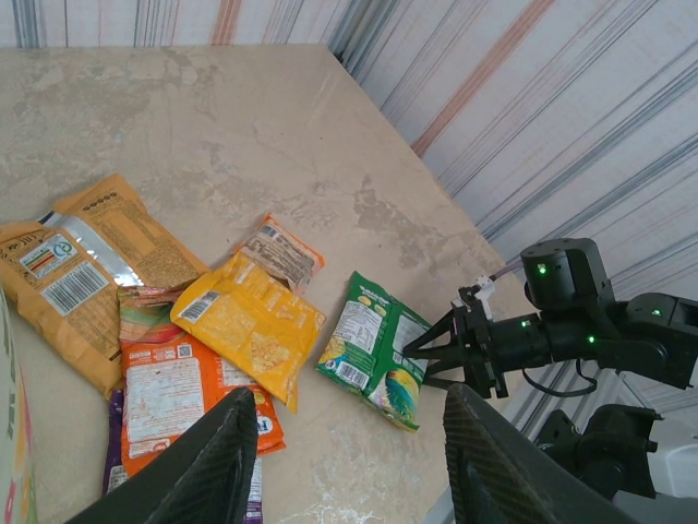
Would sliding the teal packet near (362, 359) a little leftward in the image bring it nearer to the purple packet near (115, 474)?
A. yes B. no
A. yes

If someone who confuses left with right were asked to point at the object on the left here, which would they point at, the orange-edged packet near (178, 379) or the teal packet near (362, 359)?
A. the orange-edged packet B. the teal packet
B. the teal packet

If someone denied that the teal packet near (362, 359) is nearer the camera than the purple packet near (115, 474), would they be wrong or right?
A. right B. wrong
A. right

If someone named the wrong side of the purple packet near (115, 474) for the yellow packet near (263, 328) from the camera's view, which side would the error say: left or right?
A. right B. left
B. left

